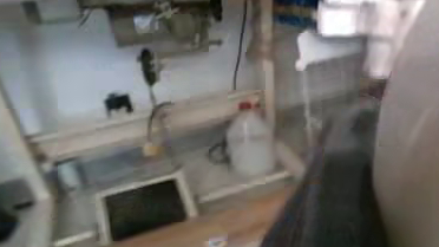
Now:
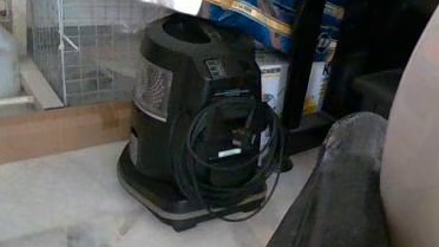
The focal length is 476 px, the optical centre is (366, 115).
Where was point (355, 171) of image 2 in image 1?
on the gripper
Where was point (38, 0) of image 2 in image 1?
[286, 92]
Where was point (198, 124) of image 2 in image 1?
out of view
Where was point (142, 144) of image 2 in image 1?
hidden
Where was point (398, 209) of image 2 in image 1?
on the gripper
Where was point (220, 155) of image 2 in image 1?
out of view
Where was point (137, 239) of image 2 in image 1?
out of view
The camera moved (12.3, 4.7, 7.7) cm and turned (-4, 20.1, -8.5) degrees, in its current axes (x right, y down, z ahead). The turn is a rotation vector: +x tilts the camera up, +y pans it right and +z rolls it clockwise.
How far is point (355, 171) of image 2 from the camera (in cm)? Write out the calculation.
Same point in image 1: it moves with the camera, so can't triangulate
Estimated depth ≈ 7.0 cm
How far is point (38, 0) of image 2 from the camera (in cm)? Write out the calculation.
Same point in image 1: (286, 92)
Lens distortion: too large to triangulate
Estimated depth ≈ 118.5 cm
